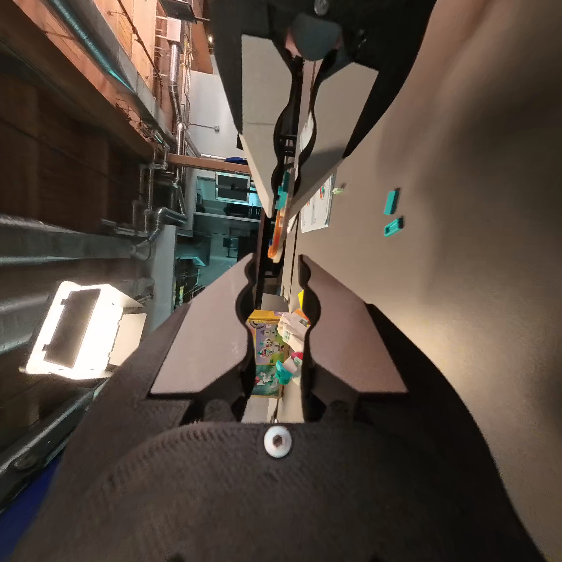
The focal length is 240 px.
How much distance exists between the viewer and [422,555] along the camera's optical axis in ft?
0.122

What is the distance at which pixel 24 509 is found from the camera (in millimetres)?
1186

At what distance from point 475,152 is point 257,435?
142 millimetres

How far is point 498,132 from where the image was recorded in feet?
0.320

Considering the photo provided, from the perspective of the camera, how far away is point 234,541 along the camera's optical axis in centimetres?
3.8

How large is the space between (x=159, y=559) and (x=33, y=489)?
6.921 ft

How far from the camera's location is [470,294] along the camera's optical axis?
10.3 centimetres

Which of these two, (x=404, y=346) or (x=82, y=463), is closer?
(x=82, y=463)

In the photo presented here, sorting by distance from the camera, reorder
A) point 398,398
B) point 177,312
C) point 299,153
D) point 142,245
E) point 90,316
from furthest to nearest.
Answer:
point 142,245, point 299,153, point 90,316, point 177,312, point 398,398

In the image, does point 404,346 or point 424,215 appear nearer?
point 404,346

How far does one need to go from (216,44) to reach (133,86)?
456.3 centimetres

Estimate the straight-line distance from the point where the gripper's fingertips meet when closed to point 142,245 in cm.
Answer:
509.5

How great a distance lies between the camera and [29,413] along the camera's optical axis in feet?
8.977

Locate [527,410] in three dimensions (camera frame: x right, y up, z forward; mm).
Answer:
(82, -43, 79)

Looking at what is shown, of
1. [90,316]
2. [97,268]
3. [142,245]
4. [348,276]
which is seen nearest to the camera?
[348,276]

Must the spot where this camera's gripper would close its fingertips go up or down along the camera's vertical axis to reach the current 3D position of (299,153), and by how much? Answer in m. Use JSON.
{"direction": "up", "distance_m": 0.320}

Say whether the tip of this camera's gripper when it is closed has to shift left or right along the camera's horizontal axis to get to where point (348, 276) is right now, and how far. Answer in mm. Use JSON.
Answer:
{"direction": "right", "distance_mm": 66}

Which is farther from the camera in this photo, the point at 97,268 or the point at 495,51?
the point at 97,268

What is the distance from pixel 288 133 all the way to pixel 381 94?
7.215 ft

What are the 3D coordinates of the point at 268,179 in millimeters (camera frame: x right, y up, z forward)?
(-8, 65, 152)

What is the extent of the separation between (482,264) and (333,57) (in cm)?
12.2

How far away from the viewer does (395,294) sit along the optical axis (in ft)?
0.510

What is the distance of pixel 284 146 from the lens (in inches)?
80.19

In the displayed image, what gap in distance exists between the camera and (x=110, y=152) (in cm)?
404.0

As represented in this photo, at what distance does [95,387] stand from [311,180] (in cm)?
419.4

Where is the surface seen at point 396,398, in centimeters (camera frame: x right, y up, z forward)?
(3.1, -3.1, 6.3)

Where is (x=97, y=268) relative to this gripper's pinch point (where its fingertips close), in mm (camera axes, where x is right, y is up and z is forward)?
(-2976, 181, 3662)
